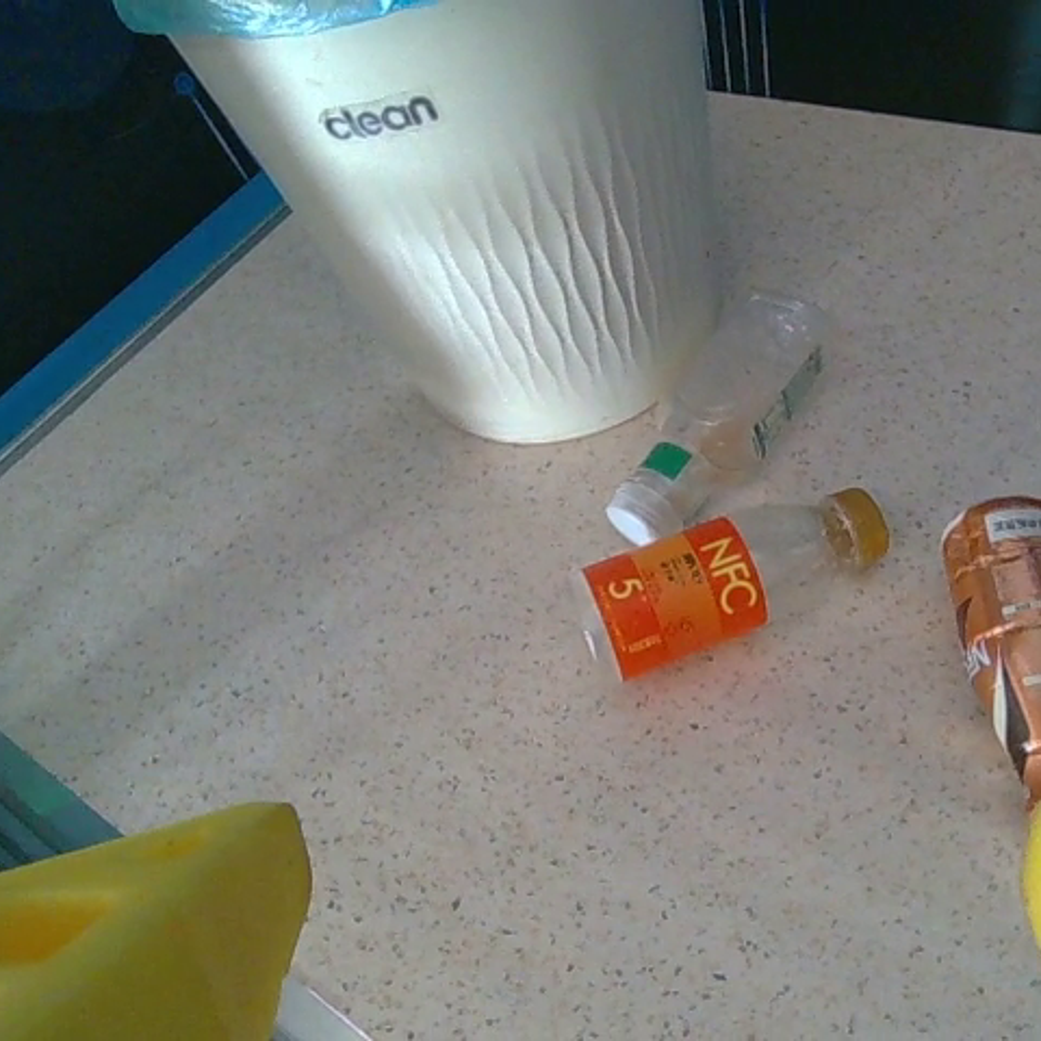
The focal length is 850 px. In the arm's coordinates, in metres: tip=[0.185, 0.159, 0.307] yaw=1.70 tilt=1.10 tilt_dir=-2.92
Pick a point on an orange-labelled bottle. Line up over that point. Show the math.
Orange-labelled bottle: pixel (690, 590)
Where the gripper would land: below the picture
Error right in the picture ≈ -0.027 m
Error up in the picture ≈ 0.180 m
Picture right, in the arm's axes = (cos(yaw), sin(yaw)) = (cos(1.70), sin(1.70)) = (-0.129, 0.992)
Picture up, in the arm's axes = (-sin(yaw), cos(yaw)) = (-0.992, -0.129)
Move = error right × picture right + error up × picture up = -0.027 × (-0.129, 0.992) + 0.180 × (-0.992, -0.129) = (-0.175, -0.050) m
Goal = tip + move = (0.185, 0.159) + (-0.175, -0.050) = (0.010, 0.109) m
Distance to move = √((-0.175)² + (-0.050)²) = 0.182 m
Lined up already (within 0.02 m)? 0.182 ≥ 0.02, so no
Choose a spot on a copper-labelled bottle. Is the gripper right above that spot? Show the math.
Copper-labelled bottle: pixel (1031, 640)
Where the gripper would land: below the picture
Error right in the picture ≈ 0.113 m
Error up in the picture ≈ 0.142 m
Picture right, in the arm's axes = (cos(yaw), sin(yaw)) = (cos(1.70), sin(1.70)) = (-0.129, 0.992)
Picture up, in the arm's axes = (-sin(yaw), cos(yaw)) = (-0.992, -0.129)
Move = error right × picture right + error up × picture up = 0.113 × (-0.129, 0.992) + 0.142 × (-0.992, -0.129) = (-0.155, 0.094) m
Goal = tip + move = (0.185, 0.159) + (-0.155, 0.094) = (0.030, 0.253) m
Distance to move = √((-0.155)² + 0.094²) = 0.181 m
Lined up (within 0.02 m)? 0.181 ≥ 0.02, so no
